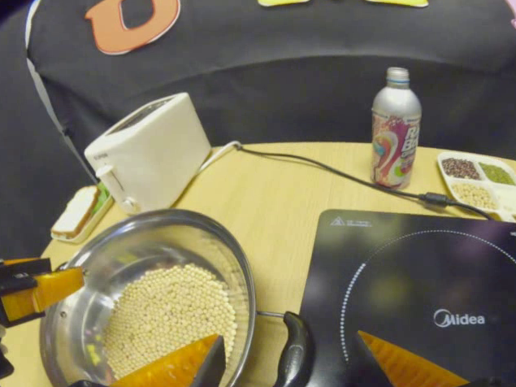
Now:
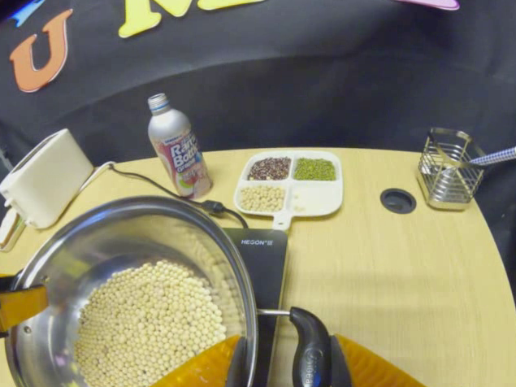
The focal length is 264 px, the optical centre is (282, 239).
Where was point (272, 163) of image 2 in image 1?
[459, 164]
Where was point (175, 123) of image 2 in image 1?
[413, 103]
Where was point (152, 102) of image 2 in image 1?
[392, 73]
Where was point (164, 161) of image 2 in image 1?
[389, 142]
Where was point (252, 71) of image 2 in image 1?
[414, 71]
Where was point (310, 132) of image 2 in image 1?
[455, 138]
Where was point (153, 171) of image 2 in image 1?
[315, 155]
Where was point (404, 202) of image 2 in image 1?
out of view
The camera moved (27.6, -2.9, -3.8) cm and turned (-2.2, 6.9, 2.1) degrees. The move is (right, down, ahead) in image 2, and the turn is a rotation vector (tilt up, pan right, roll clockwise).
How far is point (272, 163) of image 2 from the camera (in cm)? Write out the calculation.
In image 1: (459, 164)
Lens distortion: too large to triangulate
Estimated depth ≈ 43.1 cm
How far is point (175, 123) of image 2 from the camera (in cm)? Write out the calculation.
In image 1: (413, 103)
Lens distortion: too large to triangulate
Estimated depth ≈ 31.2 cm
